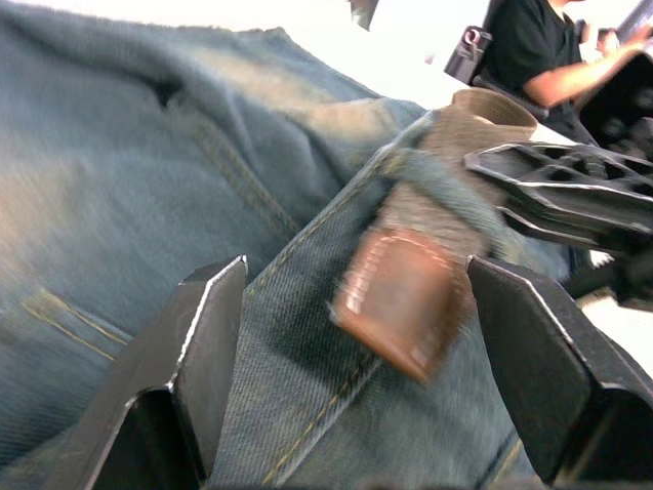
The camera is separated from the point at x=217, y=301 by 7.4 centimetres.
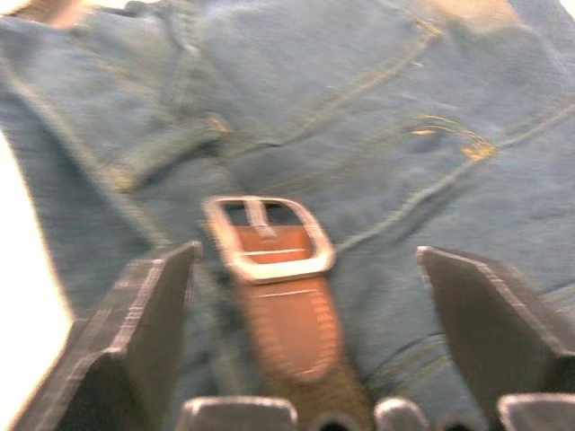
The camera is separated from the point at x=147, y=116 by 17.5 centimetres.
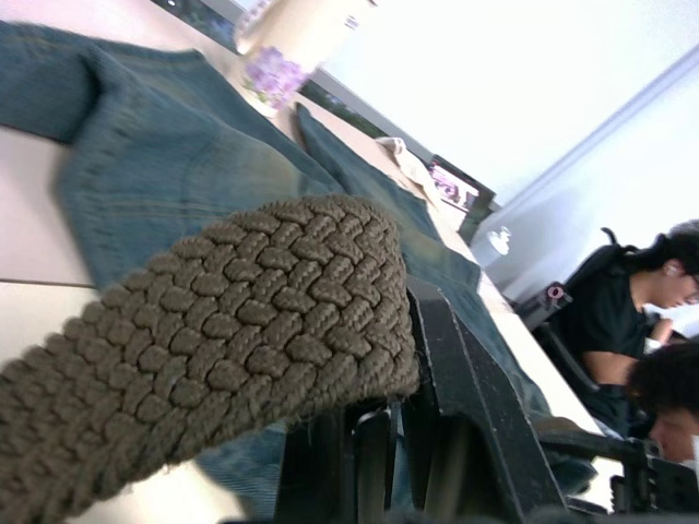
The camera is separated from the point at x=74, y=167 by 20.8 centimetres.
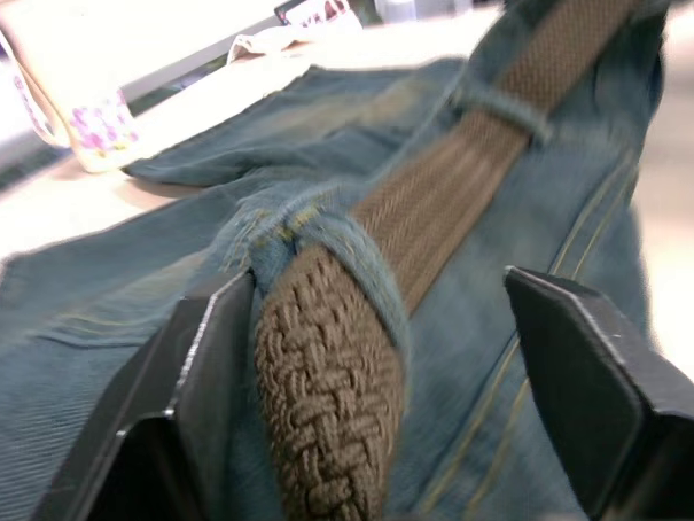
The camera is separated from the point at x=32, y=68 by 35.5 centimetres.
